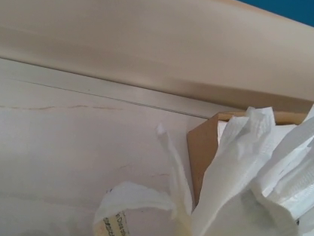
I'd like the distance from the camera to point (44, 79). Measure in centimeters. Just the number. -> 28.1
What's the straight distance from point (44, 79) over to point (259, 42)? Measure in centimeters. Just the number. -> 19.9
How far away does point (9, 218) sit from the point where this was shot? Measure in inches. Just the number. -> 8.6
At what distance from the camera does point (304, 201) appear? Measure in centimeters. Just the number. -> 11.0
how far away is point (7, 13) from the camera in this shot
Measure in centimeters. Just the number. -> 23.2
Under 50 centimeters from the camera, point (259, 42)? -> Yes.
